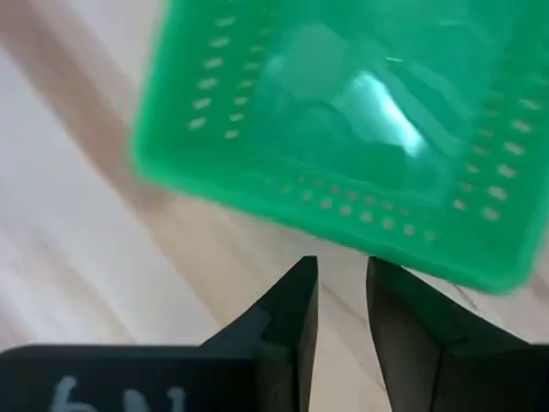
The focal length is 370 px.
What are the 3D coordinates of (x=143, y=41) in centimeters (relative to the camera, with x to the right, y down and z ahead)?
(-6.8, -8.6, 19.8)

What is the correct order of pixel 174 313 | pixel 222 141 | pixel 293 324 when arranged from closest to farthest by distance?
pixel 293 324 < pixel 222 141 < pixel 174 313

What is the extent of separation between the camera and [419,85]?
0.159 meters

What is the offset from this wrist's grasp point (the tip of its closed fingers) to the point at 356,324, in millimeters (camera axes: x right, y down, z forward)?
(21, 39, 71)

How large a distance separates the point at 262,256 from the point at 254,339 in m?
0.128

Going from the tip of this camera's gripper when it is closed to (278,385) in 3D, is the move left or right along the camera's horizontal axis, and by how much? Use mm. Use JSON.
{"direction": "left", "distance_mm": 19}

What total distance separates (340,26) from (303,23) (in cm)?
1.7

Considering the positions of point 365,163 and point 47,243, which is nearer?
point 365,163

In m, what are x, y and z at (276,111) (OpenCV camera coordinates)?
(0.001, -0.044, 0.172)

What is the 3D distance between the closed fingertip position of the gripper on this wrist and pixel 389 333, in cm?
2.6

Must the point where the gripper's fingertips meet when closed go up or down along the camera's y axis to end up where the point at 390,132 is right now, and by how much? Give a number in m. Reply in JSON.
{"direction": "up", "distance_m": 0.052}

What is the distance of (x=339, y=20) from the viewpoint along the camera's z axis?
0.543 ft

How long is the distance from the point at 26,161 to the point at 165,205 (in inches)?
3.43

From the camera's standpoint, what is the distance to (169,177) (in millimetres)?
111

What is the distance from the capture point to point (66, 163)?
8.34 inches

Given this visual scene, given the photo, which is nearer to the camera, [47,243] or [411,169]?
[411,169]

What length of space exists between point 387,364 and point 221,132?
10.6 cm

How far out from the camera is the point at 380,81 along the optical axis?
163 mm

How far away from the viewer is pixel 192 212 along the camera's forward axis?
19.6 centimetres

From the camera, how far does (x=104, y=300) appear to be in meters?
0.210

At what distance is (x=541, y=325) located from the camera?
0.521ft

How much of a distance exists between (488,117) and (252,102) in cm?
10.2

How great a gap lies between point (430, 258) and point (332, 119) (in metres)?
0.089

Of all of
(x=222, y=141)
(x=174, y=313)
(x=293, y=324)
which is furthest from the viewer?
(x=174, y=313)

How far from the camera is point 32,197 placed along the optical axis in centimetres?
21.8

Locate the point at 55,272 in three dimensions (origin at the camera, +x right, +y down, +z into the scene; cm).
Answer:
(-12.2, 3.8, 21.7)
